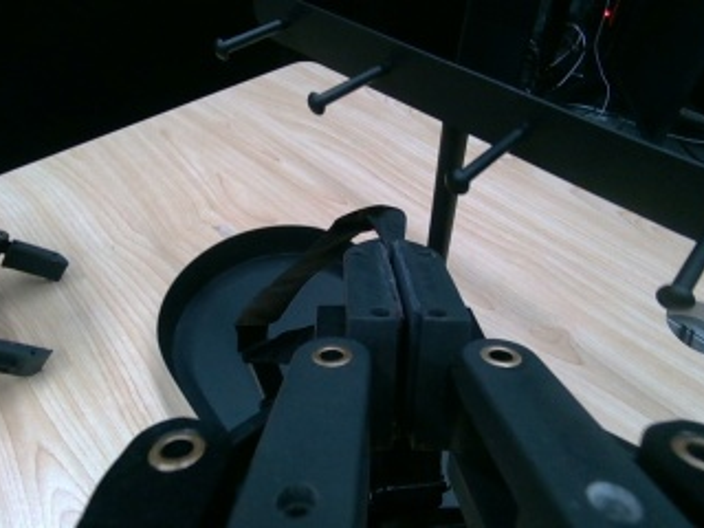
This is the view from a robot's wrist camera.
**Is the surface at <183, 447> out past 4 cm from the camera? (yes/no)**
yes

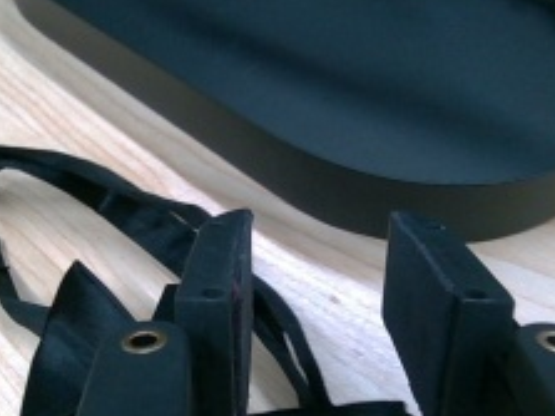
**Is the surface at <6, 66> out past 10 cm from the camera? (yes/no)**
yes

